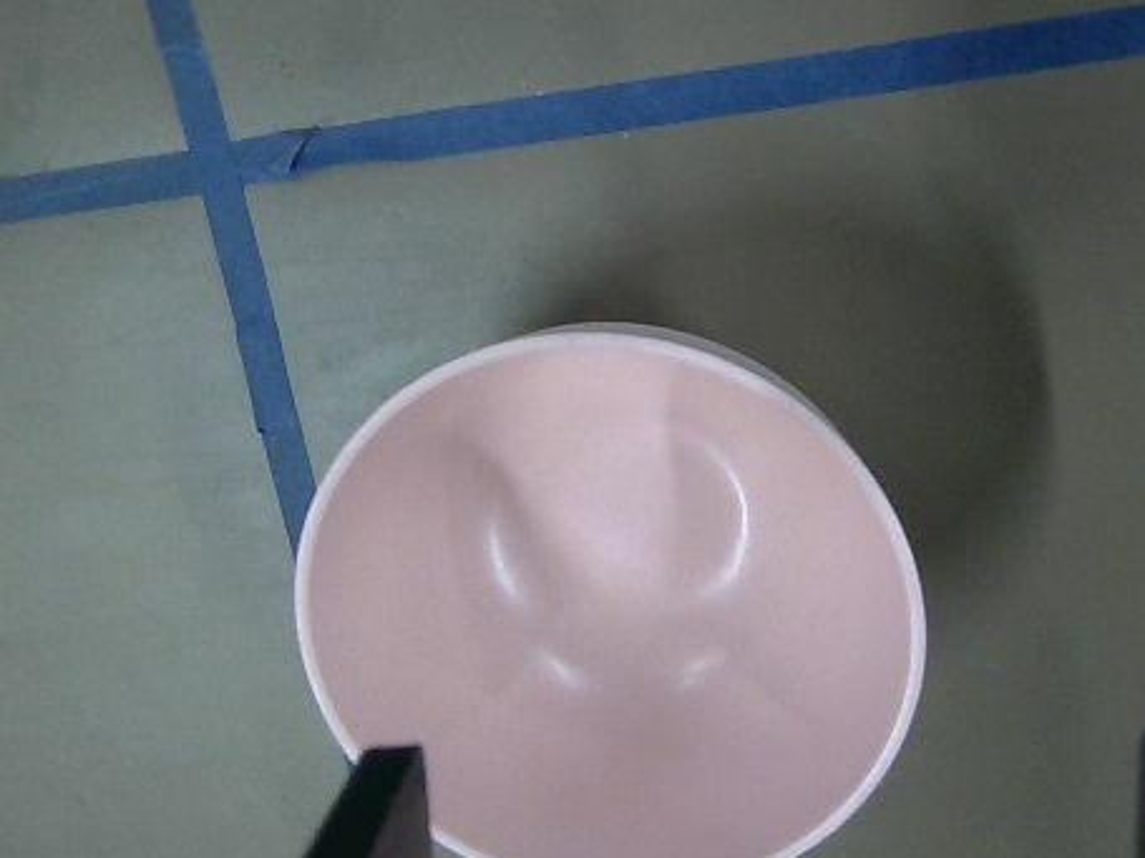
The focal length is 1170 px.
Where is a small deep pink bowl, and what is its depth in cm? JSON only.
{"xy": [602, 569], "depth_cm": 27.1}
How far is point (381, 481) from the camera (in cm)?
23.2
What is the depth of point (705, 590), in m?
0.268
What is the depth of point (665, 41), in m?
0.238
